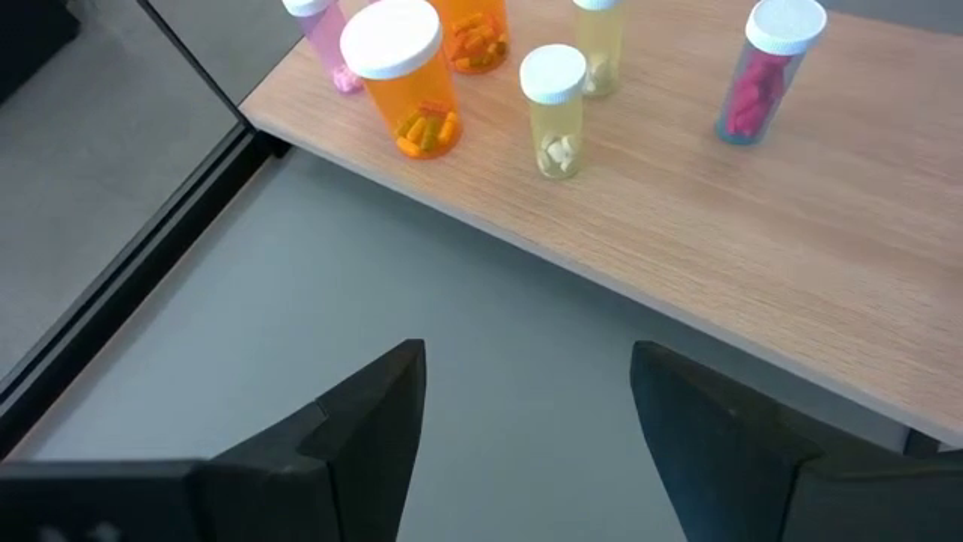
Width-wise, the white cap at (552,65) comes in at 2.5 cm.
